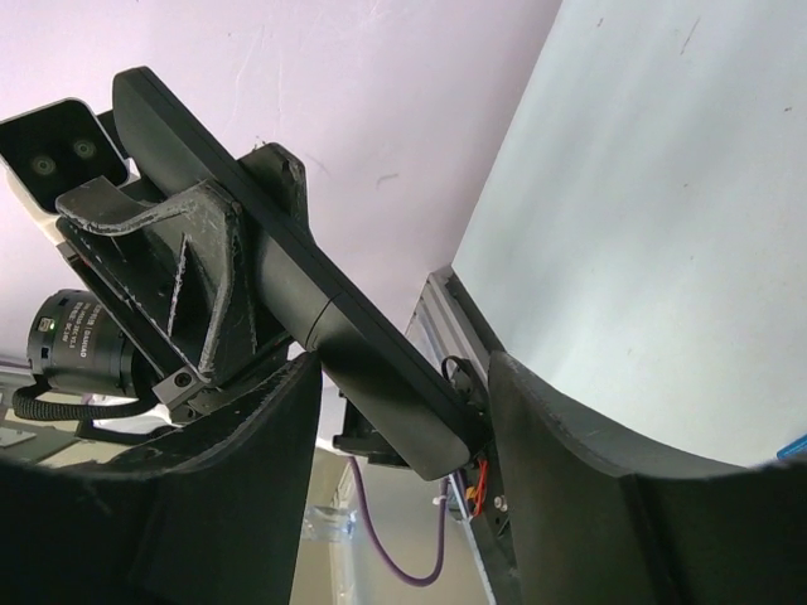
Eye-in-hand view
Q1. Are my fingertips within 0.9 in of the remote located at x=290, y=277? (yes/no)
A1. no

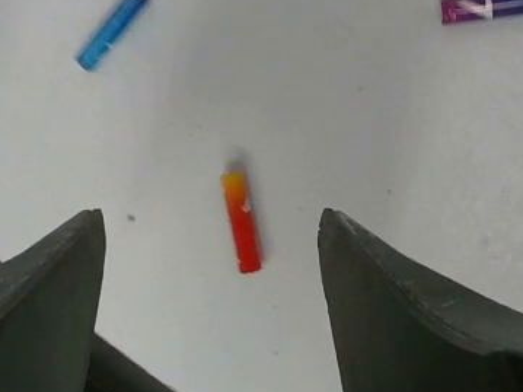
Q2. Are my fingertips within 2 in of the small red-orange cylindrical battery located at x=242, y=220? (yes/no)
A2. no

